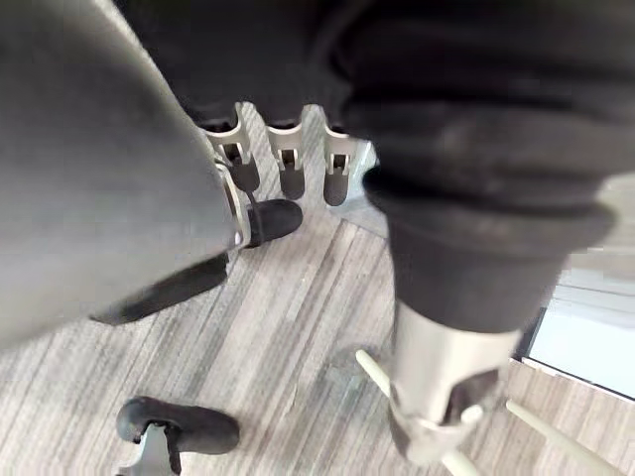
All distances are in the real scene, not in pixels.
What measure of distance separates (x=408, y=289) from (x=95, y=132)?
0.099m

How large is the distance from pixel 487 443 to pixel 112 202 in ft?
2.811

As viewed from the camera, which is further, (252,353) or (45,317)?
(252,353)

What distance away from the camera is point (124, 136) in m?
0.093

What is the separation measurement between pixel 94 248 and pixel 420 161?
98mm

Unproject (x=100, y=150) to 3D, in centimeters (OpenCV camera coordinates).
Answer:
(-6.5, -2.8, 8.7)

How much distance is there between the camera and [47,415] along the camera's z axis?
1.476ft

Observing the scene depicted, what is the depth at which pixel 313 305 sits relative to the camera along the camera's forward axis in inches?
21.54

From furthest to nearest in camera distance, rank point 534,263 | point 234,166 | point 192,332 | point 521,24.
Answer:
point 192,332 → point 234,166 → point 534,263 → point 521,24

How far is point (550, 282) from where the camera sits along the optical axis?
76 millimetres

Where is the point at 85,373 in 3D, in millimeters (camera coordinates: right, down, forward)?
(-367, 194, 461)

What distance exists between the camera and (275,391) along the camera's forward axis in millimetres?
538

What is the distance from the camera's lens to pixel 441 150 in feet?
0.203

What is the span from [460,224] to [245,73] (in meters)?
0.057

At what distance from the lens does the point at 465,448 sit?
25.92 inches

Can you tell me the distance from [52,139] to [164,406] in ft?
1.764

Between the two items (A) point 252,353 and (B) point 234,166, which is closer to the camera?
(B) point 234,166

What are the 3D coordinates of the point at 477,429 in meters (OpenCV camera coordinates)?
(0.337, 0.406, 0.666)

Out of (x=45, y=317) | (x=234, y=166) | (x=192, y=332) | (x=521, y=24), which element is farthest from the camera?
(x=192, y=332)

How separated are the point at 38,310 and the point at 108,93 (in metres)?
0.067

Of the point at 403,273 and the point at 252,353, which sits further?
the point at 252,353

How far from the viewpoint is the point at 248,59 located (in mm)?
61

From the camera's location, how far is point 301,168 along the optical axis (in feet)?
0.570
